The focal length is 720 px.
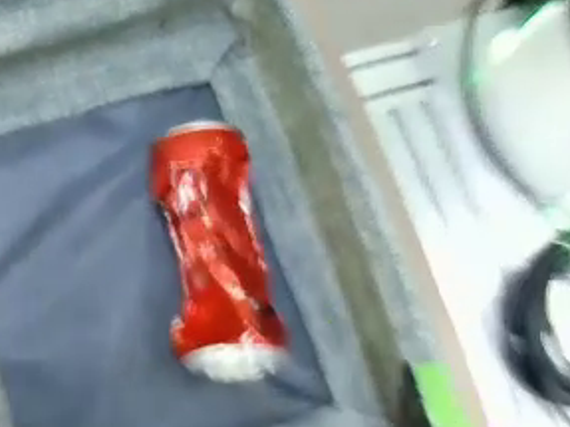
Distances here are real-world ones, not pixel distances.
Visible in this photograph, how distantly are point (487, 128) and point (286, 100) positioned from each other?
259 millimetres

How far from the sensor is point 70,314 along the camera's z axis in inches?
14.08

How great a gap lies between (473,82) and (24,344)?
43.3 cm

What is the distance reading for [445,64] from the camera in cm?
62.5

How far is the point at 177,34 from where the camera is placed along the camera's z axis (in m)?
0.41

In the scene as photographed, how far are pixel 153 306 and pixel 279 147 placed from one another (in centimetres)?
11.5

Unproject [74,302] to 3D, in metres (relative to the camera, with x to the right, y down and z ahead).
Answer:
(-0.108, 0.047, 0.360)

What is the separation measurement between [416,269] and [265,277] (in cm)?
10.9

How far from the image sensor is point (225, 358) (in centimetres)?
32.6

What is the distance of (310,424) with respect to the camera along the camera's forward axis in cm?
36.2

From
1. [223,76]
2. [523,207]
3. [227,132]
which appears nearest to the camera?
[227,132]

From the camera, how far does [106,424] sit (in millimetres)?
344

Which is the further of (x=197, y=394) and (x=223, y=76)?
(x=223, y=76)

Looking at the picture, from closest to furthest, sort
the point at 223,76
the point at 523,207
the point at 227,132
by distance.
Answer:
the point at 227,132 → the point at 223,76 → the point at 523,207

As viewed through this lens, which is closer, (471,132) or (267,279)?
(267,279)

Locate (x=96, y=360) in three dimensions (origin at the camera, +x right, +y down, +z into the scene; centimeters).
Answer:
(-9.5, 7.5, 35.3)

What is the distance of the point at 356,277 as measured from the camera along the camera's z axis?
0.36 metres

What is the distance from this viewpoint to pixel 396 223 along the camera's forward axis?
42.5cm

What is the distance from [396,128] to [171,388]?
328mm

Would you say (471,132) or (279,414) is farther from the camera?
(471,132)

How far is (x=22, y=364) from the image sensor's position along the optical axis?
343 millimetres

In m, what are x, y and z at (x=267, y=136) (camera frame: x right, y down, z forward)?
(-0.010, -0.044, 0.412)

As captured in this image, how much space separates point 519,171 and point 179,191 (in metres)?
0.34
